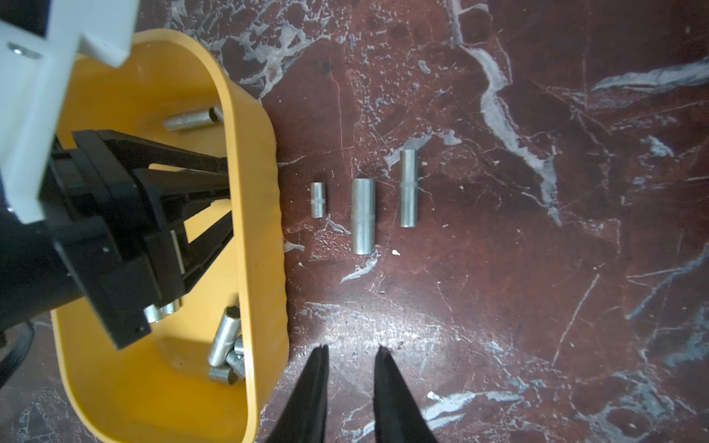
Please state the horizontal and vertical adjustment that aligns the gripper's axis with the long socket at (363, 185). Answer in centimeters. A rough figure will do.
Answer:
right by 1 cm / up by 3 cm
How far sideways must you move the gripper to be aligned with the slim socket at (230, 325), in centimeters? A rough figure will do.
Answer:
left by 10 cm
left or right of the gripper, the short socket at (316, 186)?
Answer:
left
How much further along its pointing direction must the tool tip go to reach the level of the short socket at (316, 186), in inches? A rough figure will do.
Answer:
roughly 4 in
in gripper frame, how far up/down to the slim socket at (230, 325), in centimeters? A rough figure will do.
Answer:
down by 7 cm
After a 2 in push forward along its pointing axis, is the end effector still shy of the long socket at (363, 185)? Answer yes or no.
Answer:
yes
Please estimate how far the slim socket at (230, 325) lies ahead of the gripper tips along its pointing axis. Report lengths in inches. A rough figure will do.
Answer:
roughly 3 in
